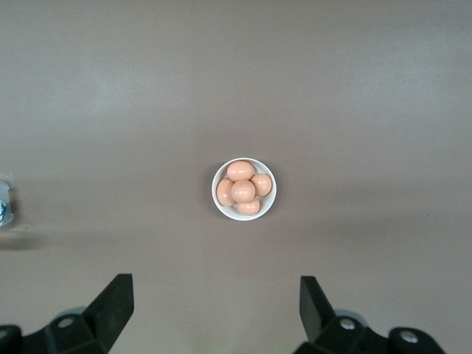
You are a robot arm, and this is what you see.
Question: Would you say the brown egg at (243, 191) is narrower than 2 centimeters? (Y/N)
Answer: N

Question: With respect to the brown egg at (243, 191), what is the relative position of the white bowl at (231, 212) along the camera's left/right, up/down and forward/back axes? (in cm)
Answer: 2.2 centimeters to the left, 4.2 centimeters down, 4.3 centimeters forward

